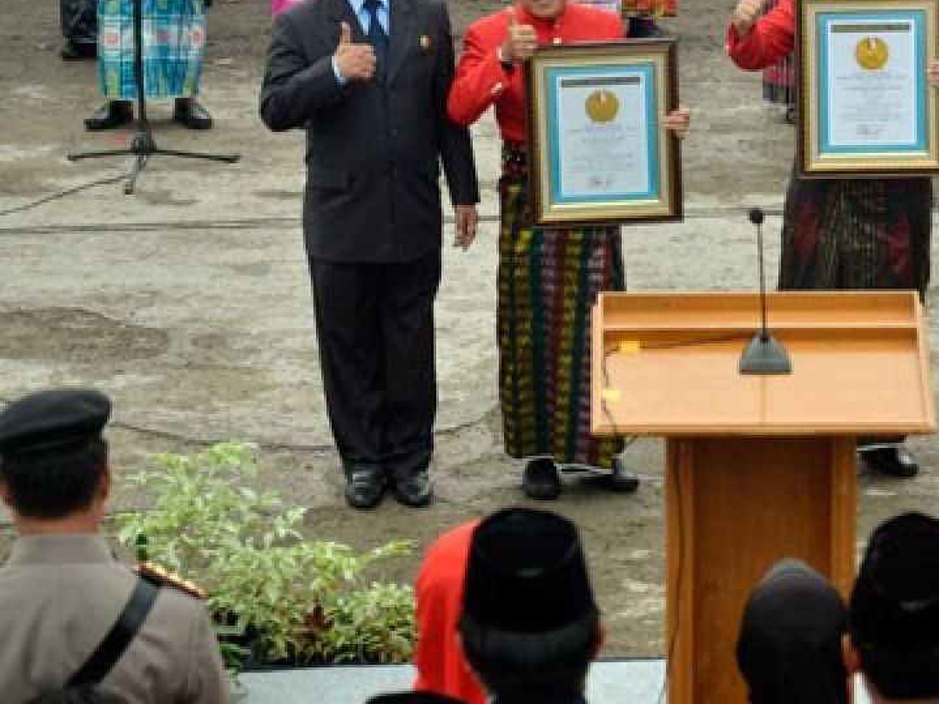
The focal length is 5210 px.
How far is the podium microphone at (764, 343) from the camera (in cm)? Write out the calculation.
Edges: (761, 209), (760, 375)
Real size across the line of sight ≈ 38.5 cm
Size in pixels = sqrt((761 - 760)^2 + (375 - 209)^2) = 166 px
Distance = focal length * real size / size in pixels = 5210 * 38.5 / 166 = 1208.3 cm
